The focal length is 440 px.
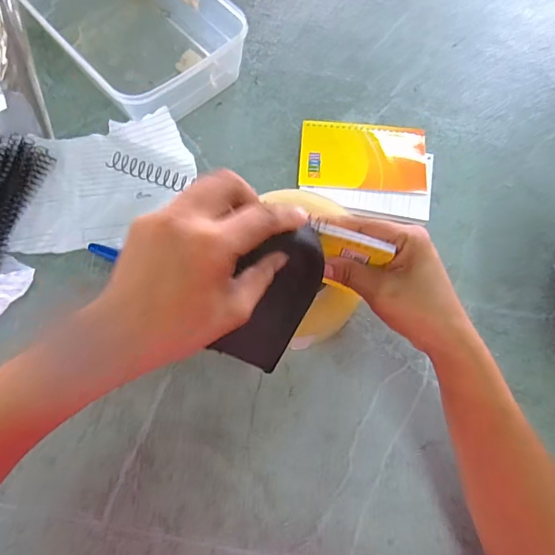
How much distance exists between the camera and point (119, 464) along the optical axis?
14.35 inches

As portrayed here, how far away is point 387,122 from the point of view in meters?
0.483

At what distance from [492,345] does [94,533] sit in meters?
0.359

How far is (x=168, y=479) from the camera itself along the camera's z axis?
1.178ft

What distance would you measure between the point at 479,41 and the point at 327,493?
533mm

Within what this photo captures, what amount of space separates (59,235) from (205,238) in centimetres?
28.3

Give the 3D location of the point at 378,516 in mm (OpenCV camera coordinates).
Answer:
(78, 184, 351)

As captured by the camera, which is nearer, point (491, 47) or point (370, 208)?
point (370, 208)

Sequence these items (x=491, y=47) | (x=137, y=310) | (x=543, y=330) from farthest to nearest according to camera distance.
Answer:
(x=491, y=47) → (x=543, y=330) → (x=137, y=310)

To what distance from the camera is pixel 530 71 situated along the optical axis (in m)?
0.510

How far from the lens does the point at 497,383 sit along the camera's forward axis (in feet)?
0.938

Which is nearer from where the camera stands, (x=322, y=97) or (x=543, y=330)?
(x=543, y=330)

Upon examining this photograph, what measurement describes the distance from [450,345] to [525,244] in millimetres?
206

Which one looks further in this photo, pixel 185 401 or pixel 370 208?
pixel 370 208

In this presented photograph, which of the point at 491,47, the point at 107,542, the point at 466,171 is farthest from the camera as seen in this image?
the point at 491,47

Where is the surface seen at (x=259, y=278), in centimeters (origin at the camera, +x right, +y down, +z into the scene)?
(-1.0, 0.0, 25.7)

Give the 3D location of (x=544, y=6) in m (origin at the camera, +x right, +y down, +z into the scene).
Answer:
(0.347, -0.353, 0.554)

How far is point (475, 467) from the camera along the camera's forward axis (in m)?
0.306

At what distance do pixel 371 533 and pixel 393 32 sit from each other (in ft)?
1.759

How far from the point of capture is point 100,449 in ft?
1.210

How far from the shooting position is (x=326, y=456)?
36.4 cm

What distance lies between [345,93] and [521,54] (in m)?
0.228

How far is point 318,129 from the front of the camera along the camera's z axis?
0.467 meters
